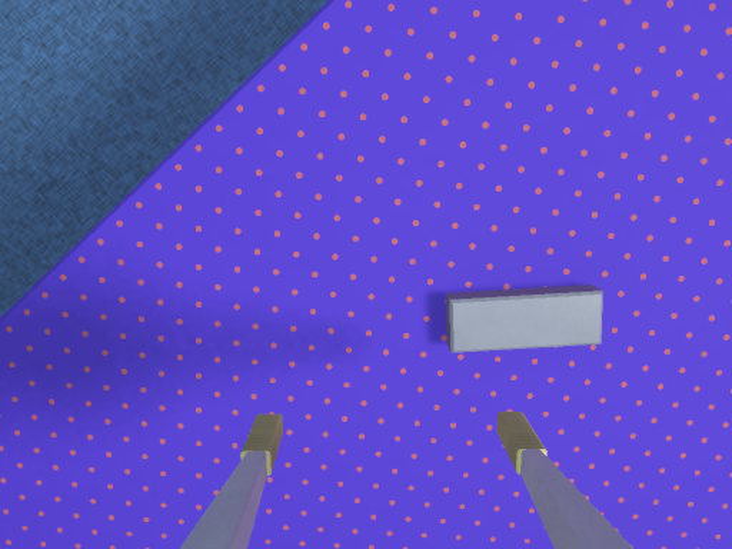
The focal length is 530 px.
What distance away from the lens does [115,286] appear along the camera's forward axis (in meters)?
0.243

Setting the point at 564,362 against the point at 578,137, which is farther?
the point at 564,362

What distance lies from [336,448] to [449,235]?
117 mm

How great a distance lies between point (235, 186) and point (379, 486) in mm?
161

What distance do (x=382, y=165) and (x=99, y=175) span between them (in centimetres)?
79.6

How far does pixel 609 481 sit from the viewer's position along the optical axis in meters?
0.264

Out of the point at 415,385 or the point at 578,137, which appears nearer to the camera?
the point at 578,137

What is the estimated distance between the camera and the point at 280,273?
0.242m

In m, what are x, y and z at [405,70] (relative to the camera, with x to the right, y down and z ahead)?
(0.017, -0.086, 0.224)

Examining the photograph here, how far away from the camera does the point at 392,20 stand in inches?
8.66

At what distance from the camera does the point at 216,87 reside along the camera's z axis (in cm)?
85.1

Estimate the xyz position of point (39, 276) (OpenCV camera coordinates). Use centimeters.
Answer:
(-56.3, 0.4, 91.5)

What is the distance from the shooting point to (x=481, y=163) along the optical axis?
0.761ft

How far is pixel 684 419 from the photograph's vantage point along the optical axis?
0.844ft

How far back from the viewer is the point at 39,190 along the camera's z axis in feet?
2.902

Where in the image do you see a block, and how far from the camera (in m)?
(523, 318), 0.232 m

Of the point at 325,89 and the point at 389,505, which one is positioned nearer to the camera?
the point at 325,89

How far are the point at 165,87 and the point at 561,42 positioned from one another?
774 mm
